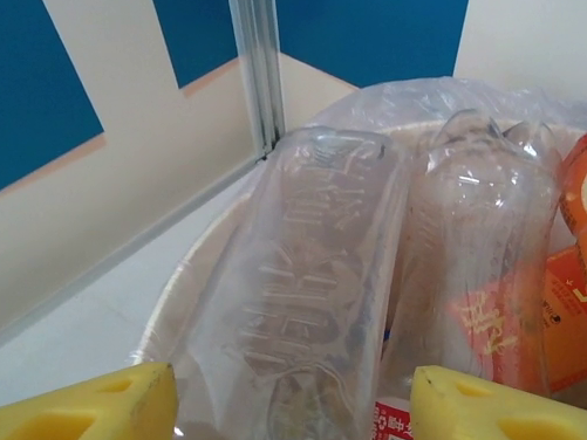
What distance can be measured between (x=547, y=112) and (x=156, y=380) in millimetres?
215

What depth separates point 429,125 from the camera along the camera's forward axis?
0.23m

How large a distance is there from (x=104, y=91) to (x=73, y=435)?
0.50 m

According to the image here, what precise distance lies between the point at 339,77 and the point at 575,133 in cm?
38.6

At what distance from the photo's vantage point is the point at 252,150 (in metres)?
0.73

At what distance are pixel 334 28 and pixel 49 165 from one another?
1.156 ft

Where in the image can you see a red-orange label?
(497, 329)

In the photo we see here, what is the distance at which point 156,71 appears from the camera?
0.54 metres

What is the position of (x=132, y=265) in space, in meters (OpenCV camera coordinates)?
(-0.196, 0.055, 0.559)

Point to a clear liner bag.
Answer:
[430,98]

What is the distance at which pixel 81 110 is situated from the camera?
49.3cm

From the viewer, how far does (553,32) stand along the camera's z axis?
14.16 inches

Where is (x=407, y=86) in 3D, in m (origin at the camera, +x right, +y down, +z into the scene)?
(0.056, -0.066, 0.227)

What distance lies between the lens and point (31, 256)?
537 mm

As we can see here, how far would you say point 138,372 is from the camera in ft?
0.27

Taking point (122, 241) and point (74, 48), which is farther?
point (122, 241)

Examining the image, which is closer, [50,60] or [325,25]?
[50,60]

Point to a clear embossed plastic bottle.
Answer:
(307, 280)

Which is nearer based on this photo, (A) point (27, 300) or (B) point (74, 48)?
(B) point (74, 48)

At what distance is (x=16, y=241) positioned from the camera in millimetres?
514
